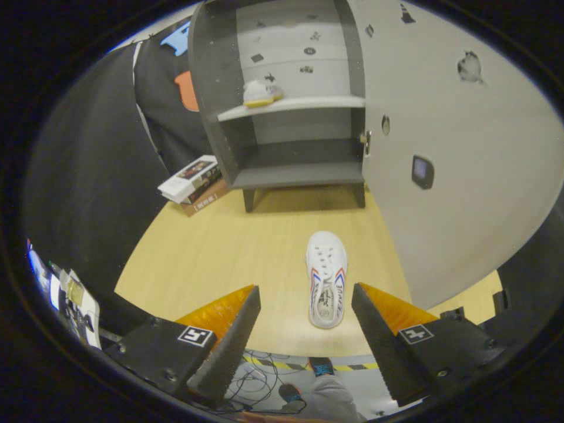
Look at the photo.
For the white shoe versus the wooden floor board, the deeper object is the wooden floor board.
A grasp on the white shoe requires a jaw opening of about 0.07 metres.
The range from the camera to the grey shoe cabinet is 0.49 metres.
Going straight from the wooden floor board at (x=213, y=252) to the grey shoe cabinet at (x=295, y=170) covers 0.33 metres.
